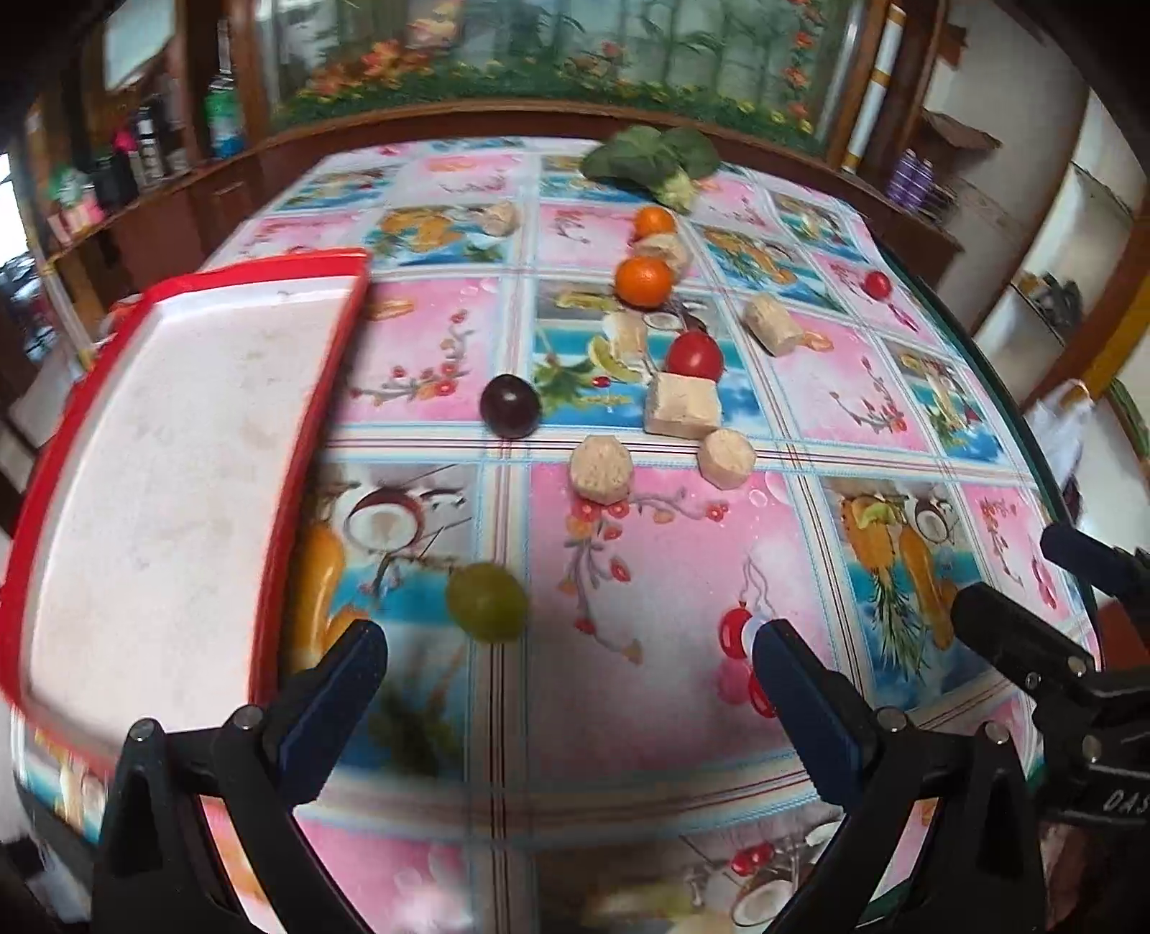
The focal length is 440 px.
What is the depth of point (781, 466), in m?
0.20
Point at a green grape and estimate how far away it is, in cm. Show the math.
Location: (485, 598)
Endpoints: (446, 602), (527, 602)
Span in the image = 527 - 446 = 81 px
True span ≈ 2.6 cm
Depth = focal length × true span / span in the image = 440 × 2.6 / 81 = 14.1 cm
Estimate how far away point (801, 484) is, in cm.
19.4
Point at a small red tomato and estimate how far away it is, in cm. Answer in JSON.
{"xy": [692, 355], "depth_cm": 19.7}
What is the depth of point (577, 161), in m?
0.40
